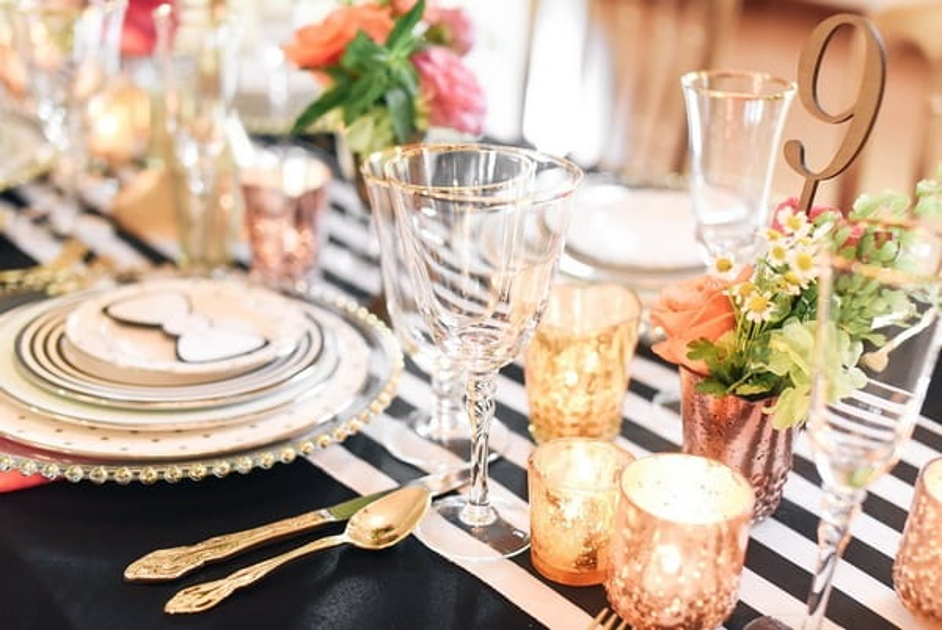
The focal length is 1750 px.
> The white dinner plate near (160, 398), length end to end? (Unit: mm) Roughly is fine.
198 millimeters
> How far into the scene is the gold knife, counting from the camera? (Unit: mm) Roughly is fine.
1032 millimeters
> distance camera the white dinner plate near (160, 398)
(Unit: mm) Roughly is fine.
1110 millimeters
